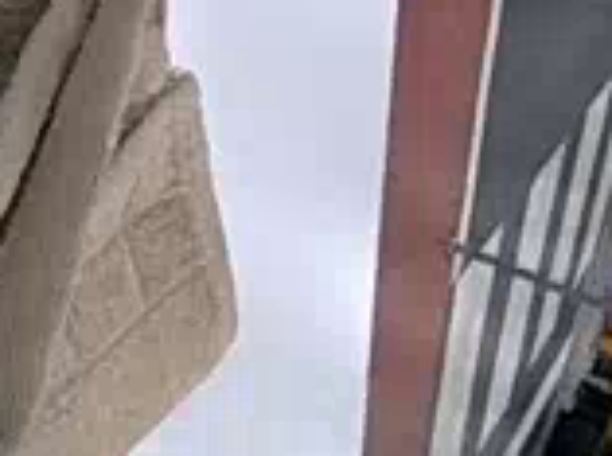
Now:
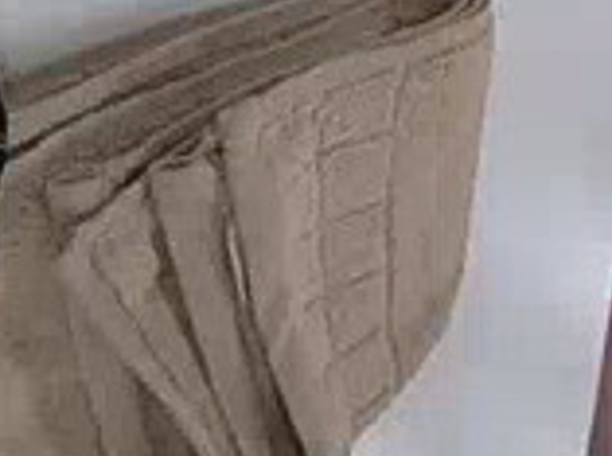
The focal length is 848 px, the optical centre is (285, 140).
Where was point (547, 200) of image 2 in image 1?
[284, 284]
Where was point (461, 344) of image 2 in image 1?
out of view
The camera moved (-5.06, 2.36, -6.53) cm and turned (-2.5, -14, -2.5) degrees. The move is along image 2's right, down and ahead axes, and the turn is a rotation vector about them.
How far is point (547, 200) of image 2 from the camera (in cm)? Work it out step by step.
Match in image 1: (284, 284)
Lens distortion: small
With the camera's turn undone = (284, 284) rotated by (2.5, 14, 2.5) degrees = (489, 254)
Shift in x = 489 - 547 = -58 px
Pixels from centre = 489 - 285 = 204 px
Depth = (focal length · move right - pixels from centre · move ahead) / shift = (848 · (-5.06) - 204 · (-6.53)) / (-58) = (-4290.88 - (-1332.12)) / (-58) = -2958.76 / (-58) = 51.0 cm
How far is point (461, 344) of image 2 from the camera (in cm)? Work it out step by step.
Match in image 1: out of view, so can't triangulate
Depth ≈ 49.6 cm
